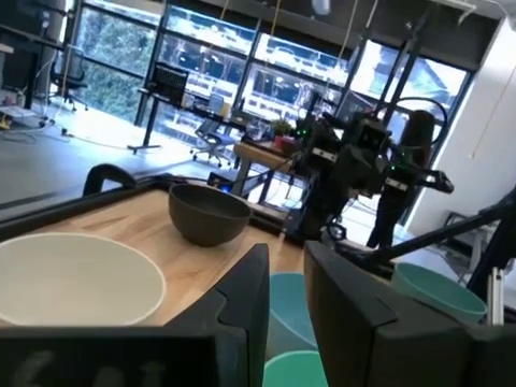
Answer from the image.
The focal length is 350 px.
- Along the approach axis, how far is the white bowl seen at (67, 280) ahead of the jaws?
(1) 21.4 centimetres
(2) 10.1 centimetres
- 1
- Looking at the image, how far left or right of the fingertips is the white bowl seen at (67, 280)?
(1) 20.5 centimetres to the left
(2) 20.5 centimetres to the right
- 1
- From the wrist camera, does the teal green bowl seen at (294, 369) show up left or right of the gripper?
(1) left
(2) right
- 2
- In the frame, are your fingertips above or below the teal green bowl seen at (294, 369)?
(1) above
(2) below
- 1
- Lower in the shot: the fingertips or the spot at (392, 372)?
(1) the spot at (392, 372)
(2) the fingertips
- 1
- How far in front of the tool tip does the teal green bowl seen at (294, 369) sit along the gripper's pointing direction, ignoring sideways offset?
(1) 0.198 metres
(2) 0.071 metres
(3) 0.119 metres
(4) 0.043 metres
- 3
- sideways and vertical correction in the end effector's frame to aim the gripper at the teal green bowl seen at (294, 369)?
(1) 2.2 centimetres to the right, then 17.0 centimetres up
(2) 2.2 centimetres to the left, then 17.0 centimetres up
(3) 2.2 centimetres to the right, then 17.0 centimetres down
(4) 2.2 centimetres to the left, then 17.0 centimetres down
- 3
